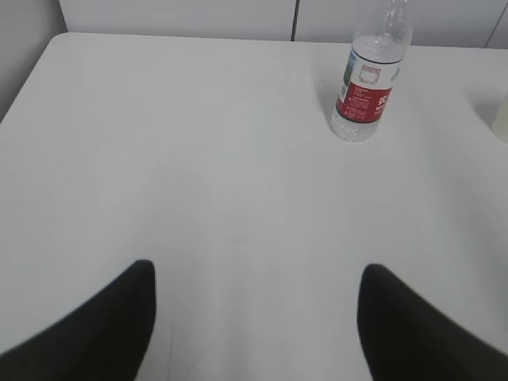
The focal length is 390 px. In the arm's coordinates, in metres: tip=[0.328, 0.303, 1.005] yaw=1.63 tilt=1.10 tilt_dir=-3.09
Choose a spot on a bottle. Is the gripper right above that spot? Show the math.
Bottle: at (382, 40)
Where the gripper would land: below the picture
Gap right in the picture ≈ 0.135 m
Gap up in the picture ≈ 0.334 m
Picture right, in the arm's axes = (cos(yaw), sin(yaw)) = (cos(1.63), sin(1.63)) = (-0.059, 0.998)
Picture up, in the arm's axes = (-sin(yaw), cos(yaw)) = (-0.998, -0.059)
Move = gap right · picture right + gap up · picture up = 0.135 · (-0.059, 0.998) + 0.334 · (-0.998, -0.059) = (-0.341, 0.115) m
Goal = tip + move = (0.328, 0.303) + (-0.341, 0.115) = (-0.013, 0.418) m
Length of the move = √((-0.341)² + 0.115²) = 0.360 m
Lined up (within 0.02 m)? 0.360 ≥ 0.02, so no
